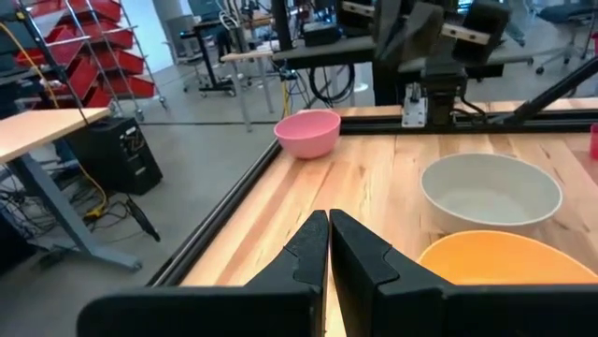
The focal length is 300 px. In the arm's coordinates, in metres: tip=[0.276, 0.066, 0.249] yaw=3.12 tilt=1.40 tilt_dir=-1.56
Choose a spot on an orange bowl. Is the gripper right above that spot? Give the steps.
Orange bowl: at (476, 256)
Spot straight below the gripper: below the picture
Error right in the picture ≈ 0.160 m
Error up in the picture ≈ 0.172 m
Picture right, in the arm's axes = (cos(yaw), sin(yaw)) = (cos(3.12), sin(3.12)) = (-1.000, 0.022)
Picture up, in the arm's axes = (-sin(yaw), cos(yaw)) = (-0.022, -1.000)
Move = error right × picture right + error up × picture up = 0.160 × (-1.000, 0.022) + 0.172 × (-0.022, -1.000) = (-0.164, -0.168) m
New position = tip + move = (0.276, 0.066) + (-0.164, -0.168) = (0.112, -0.102) m
Distance to move = √((-0.164)² + (-0.168)²) = 0.235 m
Lined up (within 0.02 m)? 0.235 ≥ 0.02, so no
